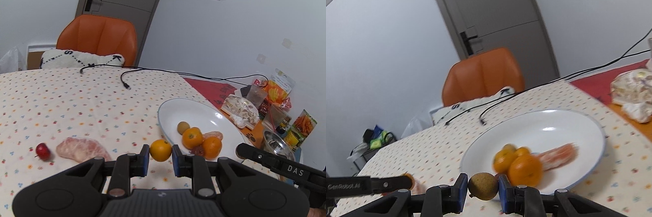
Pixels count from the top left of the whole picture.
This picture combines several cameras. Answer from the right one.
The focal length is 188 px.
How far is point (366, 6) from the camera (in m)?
1.291
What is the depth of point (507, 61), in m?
0.845
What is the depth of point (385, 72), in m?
1.629
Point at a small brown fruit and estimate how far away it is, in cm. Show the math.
Position in the image: (483, 186)
Edges: (483, 172), (483, 200)
Size in the image = 200 - 172 = 28 px
True size ≈ 2.0 cm
Depth = focal length × true size / size in the image = 188 × 2.0 / 28 = 13.4 cm
